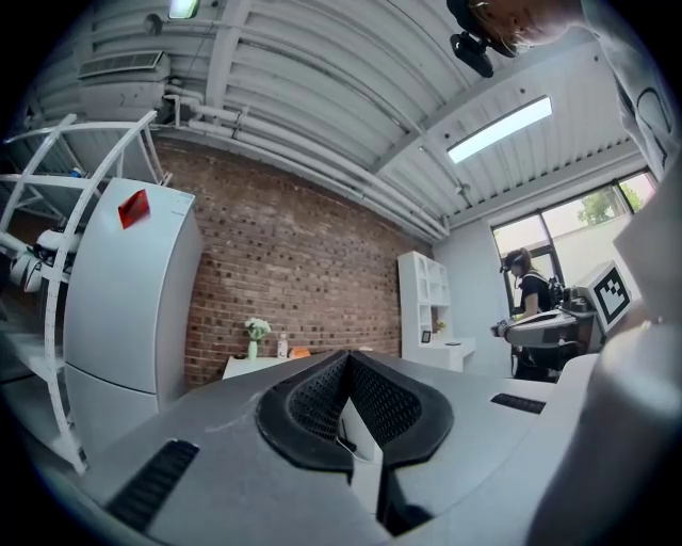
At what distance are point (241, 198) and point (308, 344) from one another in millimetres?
1387

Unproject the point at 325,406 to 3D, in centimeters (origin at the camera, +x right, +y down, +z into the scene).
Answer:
(-1.1, 7.6, 7.5)

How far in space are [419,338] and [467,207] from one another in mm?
2462

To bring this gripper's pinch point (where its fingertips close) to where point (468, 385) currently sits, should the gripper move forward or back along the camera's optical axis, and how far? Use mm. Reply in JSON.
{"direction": "back", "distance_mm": 61}

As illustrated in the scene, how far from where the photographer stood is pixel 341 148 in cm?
161.3

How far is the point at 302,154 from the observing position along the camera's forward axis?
4.324 ft

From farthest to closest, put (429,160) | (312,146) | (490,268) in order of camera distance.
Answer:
(490,268)
(429,160)
(312,146)

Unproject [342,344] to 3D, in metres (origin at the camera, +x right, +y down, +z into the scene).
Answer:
(-0.020, 0.686, 1.442)

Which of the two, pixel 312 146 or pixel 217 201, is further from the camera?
pixel 312 146

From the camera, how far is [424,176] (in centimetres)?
189.3

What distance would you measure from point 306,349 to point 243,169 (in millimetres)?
1734

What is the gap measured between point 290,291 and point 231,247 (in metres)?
0.583

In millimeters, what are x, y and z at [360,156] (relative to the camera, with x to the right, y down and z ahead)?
(192, -1403, 1704)

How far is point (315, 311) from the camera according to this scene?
4.522 feet

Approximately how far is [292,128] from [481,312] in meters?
3.461

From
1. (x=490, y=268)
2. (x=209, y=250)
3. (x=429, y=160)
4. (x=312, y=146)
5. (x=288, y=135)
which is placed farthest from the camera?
(x=490, y=268)

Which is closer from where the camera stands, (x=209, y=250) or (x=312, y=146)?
(x=209, y=250)

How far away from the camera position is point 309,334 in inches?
51.05

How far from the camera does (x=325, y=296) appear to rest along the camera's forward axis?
1462 mm

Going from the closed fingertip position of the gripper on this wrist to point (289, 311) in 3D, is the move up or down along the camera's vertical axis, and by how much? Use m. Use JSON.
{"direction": "down", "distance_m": 0.269}

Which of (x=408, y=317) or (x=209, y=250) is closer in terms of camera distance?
(x=209, y=250)

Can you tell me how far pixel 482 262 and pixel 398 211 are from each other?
161.8 centimetres

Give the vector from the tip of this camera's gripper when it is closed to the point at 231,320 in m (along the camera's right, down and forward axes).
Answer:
(-0.815, 0.292, 0.883)

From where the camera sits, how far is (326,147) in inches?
63.04

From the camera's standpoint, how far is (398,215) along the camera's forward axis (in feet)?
7.238

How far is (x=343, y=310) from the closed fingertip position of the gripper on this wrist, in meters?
1.463

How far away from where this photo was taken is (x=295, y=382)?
0.065 metres
